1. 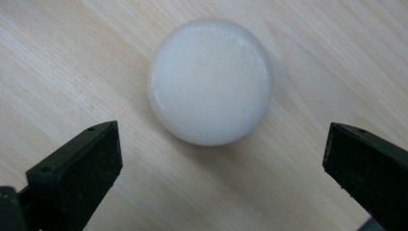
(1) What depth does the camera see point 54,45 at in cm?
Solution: 13.5
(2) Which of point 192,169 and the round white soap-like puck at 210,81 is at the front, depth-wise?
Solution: round white soap-like puck at 210,81
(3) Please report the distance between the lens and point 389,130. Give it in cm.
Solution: 14.4
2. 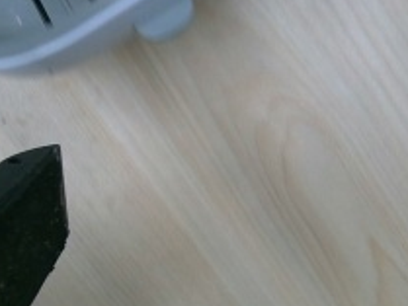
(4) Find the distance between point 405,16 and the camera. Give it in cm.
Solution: 18.6
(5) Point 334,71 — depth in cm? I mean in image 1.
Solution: 14.0
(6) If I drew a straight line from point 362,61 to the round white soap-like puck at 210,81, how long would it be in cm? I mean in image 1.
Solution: 10.9
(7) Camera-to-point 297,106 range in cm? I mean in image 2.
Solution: 19.0
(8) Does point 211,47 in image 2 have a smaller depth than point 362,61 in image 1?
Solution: No.
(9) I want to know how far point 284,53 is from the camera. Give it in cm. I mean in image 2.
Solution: 18.6
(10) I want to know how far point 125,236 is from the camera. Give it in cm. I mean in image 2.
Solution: 19.6
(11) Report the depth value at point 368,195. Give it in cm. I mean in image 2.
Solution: 19.9
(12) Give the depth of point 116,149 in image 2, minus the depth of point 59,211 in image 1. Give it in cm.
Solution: 13.2
